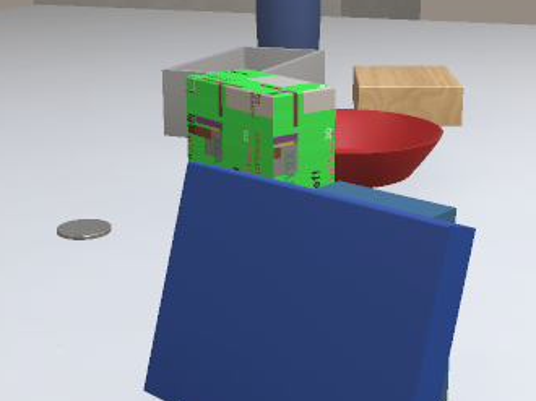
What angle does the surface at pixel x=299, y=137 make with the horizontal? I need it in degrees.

90°

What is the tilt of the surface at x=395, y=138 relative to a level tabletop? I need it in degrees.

54°

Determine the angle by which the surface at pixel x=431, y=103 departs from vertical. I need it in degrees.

0°

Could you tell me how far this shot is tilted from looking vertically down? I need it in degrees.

73°

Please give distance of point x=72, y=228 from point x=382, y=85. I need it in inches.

11.2 inches

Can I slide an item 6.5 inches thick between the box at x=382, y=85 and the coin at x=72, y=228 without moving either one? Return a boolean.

true

